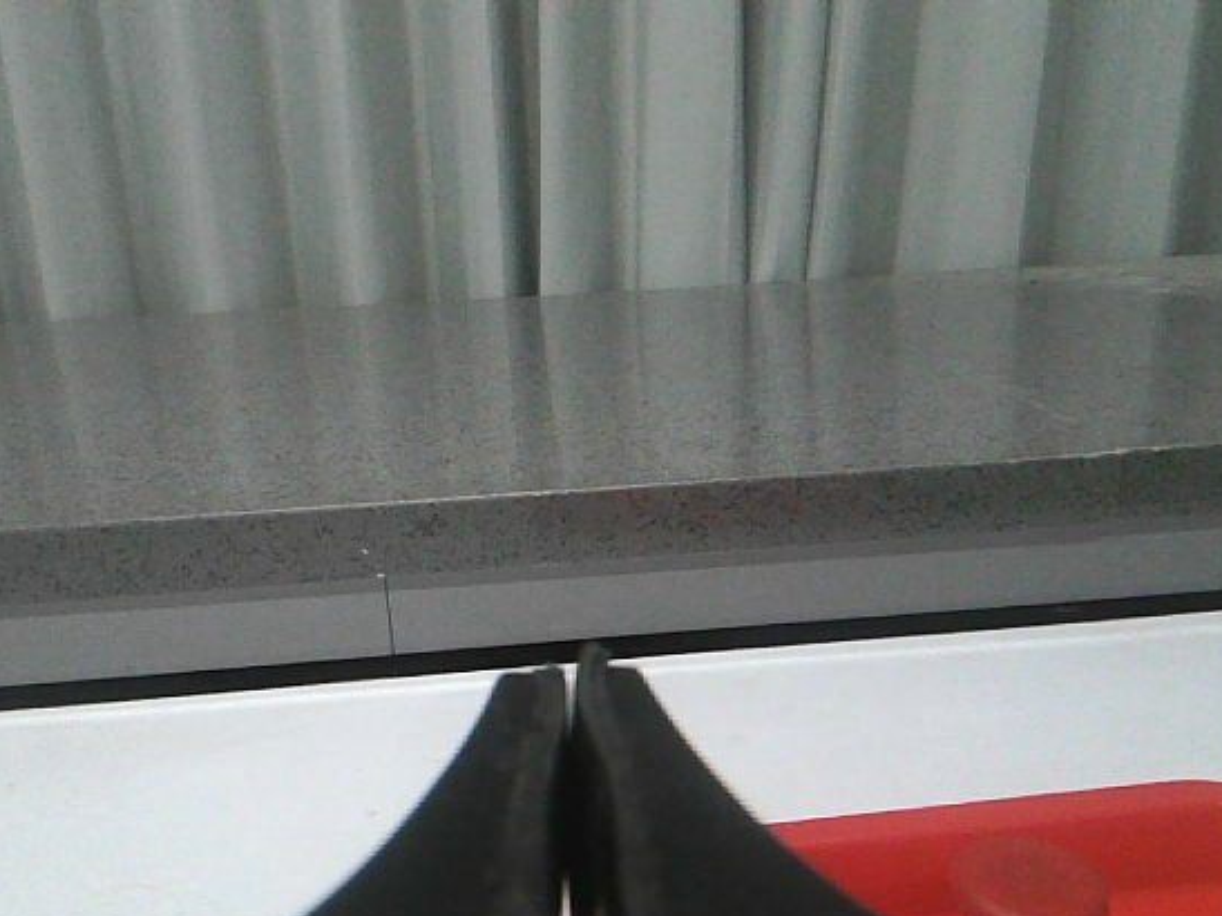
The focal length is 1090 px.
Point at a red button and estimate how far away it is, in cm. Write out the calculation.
Pixel: (1024, 888)
Opposite edges: (957, 892), (1106, 892)
Size in pixels = 1106 - 957 = 149 px
True size ≈ 3.7 cm
Distance from the camera = focal length × true size / size in pixels = 1090 × 3.7 / 149 = 27.1 cm
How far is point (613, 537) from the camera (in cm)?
55.5
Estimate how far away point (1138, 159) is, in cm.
103.8
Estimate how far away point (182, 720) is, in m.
0.543
